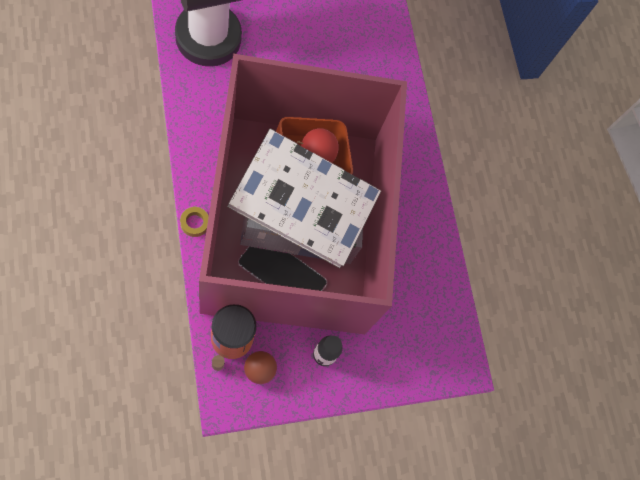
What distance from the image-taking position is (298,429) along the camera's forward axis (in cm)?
212.1

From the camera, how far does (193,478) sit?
2.045 m

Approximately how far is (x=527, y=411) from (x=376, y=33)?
1178 mm

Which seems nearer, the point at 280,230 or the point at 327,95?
the point at 280,230

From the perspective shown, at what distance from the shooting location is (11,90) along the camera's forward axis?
2.311 metres

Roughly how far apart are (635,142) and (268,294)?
1.751m

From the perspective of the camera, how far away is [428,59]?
8.342ft

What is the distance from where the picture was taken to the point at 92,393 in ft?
6.811

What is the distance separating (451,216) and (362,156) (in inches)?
8.22

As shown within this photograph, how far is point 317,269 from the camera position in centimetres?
146.0

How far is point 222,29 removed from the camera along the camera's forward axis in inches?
59.19

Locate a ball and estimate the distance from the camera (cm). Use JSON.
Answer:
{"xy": [260, 367], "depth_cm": 133.5}

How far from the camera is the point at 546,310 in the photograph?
232.7cm

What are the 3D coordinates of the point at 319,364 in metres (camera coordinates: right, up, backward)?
(-0.001, -0.221, -1.404)

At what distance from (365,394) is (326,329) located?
0.134m

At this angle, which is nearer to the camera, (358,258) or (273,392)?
(273,392)

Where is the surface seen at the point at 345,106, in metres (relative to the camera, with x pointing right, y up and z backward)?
(0.047, 0.244, -1.445)

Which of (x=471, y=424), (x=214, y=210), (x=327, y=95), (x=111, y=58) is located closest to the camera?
(x=214, y=210)
